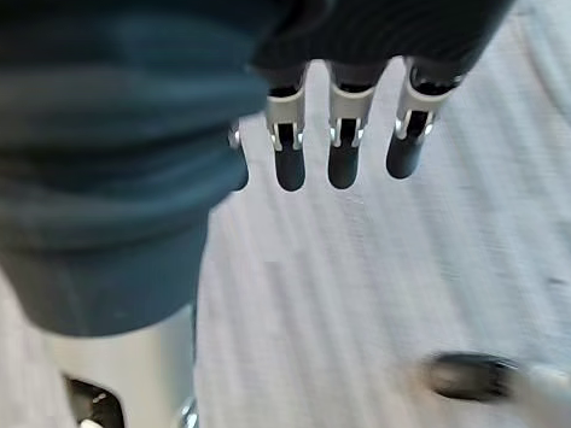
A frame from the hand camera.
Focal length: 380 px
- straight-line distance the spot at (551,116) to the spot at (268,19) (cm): 65
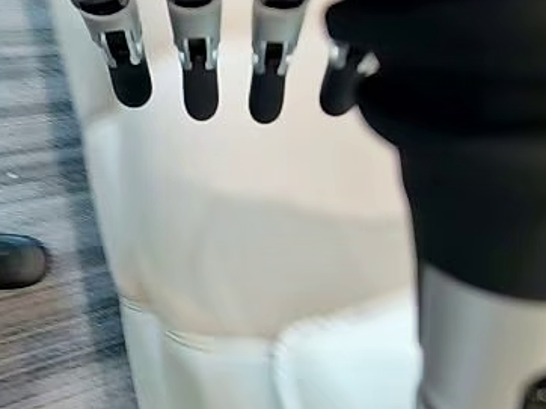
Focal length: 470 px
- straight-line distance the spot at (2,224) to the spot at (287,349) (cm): 46
